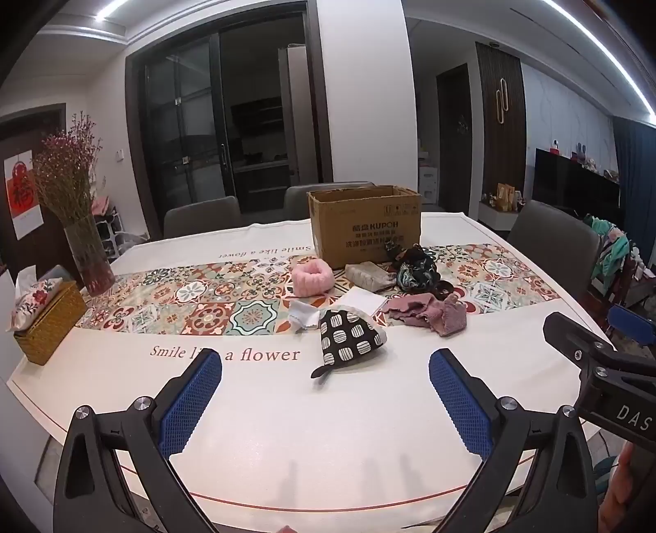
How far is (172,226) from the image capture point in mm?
924

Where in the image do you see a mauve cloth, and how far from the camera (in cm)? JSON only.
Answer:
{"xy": [431, 314], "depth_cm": 35.8}

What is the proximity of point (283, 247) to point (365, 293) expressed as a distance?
1.070ft

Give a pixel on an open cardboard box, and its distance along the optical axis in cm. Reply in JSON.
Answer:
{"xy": [365, 224], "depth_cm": 50.8}

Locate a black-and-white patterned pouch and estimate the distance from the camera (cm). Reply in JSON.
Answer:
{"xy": [349, 338], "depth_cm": 32.4}

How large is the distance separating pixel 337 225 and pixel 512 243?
0.662 metres

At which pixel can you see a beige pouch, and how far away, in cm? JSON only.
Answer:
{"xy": [369, 277], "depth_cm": 46.0}

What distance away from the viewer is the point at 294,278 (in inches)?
17.91

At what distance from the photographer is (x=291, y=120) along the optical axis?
1593mm

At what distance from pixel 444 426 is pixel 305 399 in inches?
6.76

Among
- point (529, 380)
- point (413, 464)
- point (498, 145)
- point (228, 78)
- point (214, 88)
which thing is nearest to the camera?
point (413, 464)

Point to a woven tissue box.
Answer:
(47, 324)

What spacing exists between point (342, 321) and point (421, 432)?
18.0 centimetres

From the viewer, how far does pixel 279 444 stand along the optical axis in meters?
0.233

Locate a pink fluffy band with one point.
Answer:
(312,278)

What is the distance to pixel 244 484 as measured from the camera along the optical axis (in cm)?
18.8

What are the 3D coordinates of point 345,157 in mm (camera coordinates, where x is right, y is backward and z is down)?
(133, -1518, -795)

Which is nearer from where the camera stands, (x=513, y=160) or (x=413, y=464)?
(x=413, y=464)

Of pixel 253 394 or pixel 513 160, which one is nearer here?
pixel 253 394

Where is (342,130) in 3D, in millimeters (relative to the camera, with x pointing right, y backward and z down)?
(109, -1424, -956)

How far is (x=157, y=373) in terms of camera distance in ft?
1.044

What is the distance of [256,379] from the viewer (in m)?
0.316

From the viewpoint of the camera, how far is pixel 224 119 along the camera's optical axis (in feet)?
4.678
